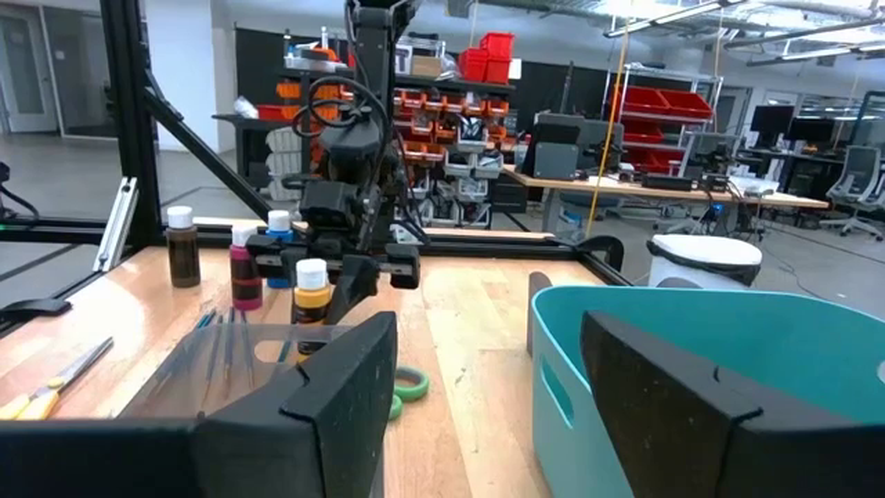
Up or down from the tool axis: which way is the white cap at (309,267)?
Down.
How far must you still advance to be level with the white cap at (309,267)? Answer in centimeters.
Approximately 29.1 cm.
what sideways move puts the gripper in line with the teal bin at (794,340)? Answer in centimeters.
Right 28.0 cm.
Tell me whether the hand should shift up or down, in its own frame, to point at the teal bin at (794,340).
Down.
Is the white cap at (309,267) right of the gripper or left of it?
Left.
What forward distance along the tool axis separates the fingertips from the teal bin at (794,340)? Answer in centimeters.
Approximately 22.4 cm.
